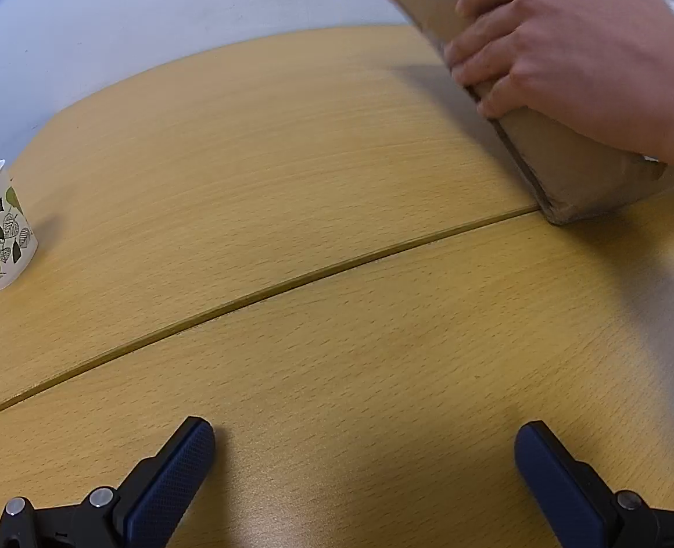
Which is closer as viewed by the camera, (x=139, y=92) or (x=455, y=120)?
(x=455, y=120)

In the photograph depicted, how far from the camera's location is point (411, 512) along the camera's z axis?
0.09 metres

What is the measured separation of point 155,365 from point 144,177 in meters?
0.17

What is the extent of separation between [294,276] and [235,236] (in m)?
0.04

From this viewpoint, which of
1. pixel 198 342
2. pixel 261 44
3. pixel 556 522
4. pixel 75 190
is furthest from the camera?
pixel 261 44

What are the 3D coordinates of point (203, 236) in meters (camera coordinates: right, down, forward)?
(-0.071, -0.021, 0.180)

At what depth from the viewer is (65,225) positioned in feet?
0.69

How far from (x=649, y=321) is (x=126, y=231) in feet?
0.98

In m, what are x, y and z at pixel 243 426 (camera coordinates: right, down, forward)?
(-0.033, 0.051, 0.112)

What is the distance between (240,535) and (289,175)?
19.0cm

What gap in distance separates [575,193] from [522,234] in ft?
0.13

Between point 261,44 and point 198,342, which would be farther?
point 261,44

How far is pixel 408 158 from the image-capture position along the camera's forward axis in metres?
0.22

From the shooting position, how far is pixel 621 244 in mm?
168

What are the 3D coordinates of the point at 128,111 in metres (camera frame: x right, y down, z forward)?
(-0.280, -0.224, 0.383)

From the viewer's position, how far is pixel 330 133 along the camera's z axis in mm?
253

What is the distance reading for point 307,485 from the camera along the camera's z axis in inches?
3.84

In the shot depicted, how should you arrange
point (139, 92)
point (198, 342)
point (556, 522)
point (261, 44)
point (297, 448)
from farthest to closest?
point (261, 44)
point (139, 92)
point (198, 342)
point (297, 448)
point (556, 522)

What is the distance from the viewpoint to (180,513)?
0.08 metres

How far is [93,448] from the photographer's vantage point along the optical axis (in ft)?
0.34

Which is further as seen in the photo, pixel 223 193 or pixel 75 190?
pixel 75 190

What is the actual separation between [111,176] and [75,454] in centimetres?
22.7

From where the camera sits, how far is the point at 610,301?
0.459 feet
